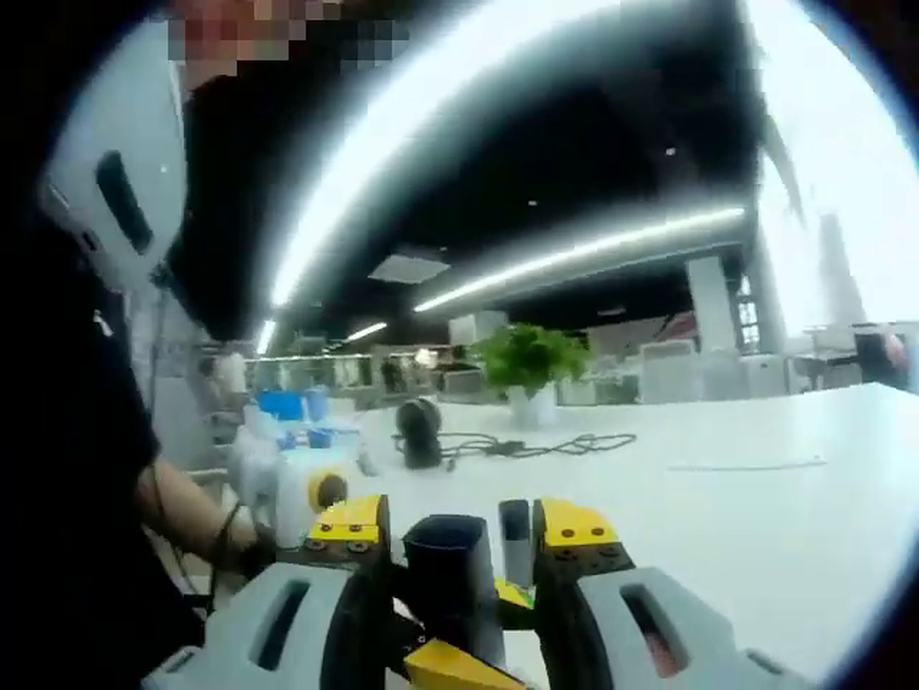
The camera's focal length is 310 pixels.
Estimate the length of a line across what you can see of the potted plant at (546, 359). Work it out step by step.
True span ~ 26.1 cm
Endpoints: (503, 390), (575, 340)
Apparent span = sqrt((575 - 503)**2 + (390 - 340)**2) = 88 px
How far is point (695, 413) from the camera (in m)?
0.684
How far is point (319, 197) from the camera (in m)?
2.290
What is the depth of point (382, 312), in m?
5.099
